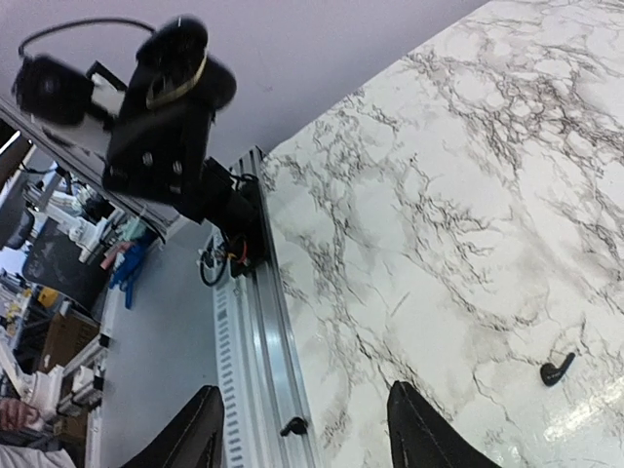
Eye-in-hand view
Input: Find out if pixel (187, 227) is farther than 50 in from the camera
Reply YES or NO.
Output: NO.
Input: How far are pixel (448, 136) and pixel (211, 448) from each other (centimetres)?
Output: Roughly 40.1 cm.
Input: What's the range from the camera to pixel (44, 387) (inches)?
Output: Roughly 25.8 in.
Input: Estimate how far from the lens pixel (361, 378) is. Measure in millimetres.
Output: Roughly 283 mm.
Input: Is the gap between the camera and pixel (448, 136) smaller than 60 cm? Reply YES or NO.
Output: YES.
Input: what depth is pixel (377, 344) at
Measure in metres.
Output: Roughly 0.293 m.
